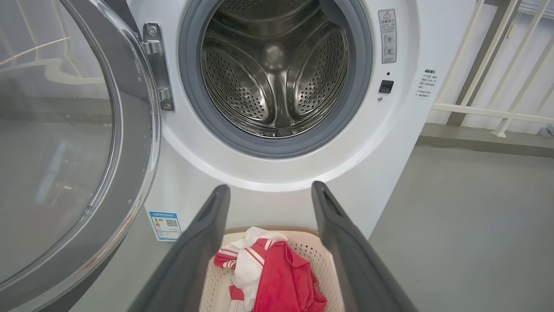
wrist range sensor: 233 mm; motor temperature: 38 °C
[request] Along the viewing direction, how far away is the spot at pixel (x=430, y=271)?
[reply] 53.6 cm
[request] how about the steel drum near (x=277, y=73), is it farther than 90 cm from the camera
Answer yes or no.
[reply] No
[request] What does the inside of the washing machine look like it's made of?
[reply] Shiny perforated metal
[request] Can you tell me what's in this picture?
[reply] A white front-loading washing machine stands with its round door open, and a light basket of red and white clothes sits below it between two dark gripper fingers.
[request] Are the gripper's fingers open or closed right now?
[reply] They are open.
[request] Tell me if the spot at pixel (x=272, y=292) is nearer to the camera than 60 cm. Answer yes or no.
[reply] Yes
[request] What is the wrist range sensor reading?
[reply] The wrist range sensor reads 233 mm.
